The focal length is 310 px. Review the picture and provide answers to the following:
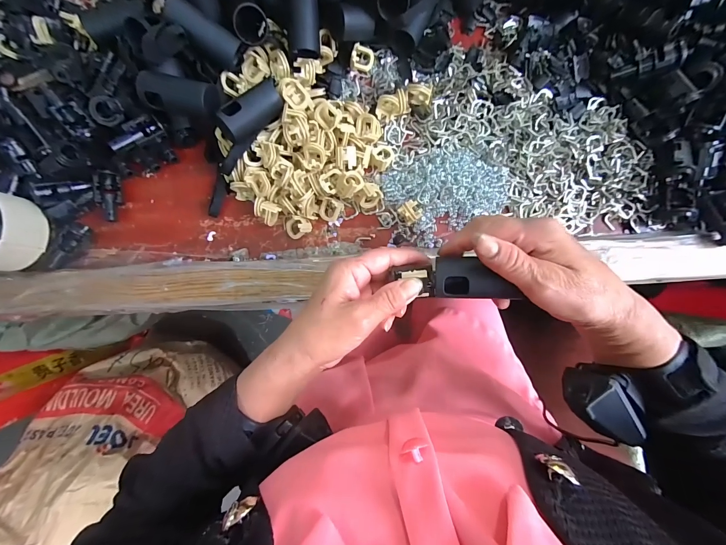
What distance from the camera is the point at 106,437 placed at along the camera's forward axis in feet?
2.019

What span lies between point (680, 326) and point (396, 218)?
415mm

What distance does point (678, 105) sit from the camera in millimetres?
282

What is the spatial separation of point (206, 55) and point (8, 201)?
0.232 m

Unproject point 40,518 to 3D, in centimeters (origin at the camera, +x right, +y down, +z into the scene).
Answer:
(-54.5, 41.5, 51.7)

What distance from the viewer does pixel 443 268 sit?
0.714ft

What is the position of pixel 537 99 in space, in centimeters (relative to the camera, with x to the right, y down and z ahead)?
(18.3, -18.2, 32.3)

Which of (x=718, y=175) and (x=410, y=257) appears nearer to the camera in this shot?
(x=410, y=257)

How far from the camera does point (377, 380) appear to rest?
326 mm

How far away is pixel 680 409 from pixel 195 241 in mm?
442

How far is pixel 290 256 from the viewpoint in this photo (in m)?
0.333

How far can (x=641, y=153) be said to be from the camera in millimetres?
305

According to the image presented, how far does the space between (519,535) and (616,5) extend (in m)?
0.442

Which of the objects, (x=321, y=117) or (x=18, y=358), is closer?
(x=321, y=117)

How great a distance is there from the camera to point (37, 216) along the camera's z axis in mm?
312

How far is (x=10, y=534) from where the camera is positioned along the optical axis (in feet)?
1.663

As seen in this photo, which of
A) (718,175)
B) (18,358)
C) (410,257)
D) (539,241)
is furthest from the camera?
(18,358)

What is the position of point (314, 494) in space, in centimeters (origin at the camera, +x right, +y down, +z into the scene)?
(-2.6, 11.7, 16.2)

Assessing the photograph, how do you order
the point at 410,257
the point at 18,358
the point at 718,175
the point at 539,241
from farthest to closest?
the point at 18,358 > the point at 718,175 > the point at 410,257 > the point at 539,241

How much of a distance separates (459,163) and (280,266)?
0.708ft

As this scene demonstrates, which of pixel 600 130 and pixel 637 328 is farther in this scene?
pixel 600 130

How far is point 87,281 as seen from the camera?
328 millimetres

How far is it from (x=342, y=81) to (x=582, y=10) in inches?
10.08
